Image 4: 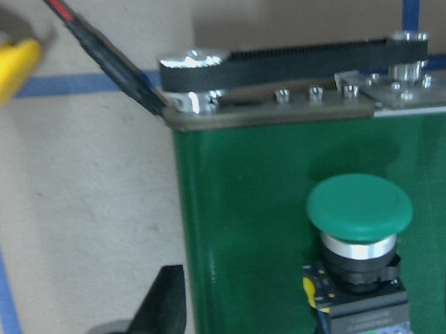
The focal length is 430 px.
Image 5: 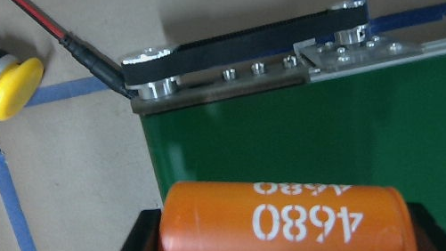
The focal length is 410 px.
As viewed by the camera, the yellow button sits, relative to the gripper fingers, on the left.
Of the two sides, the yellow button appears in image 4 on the left.
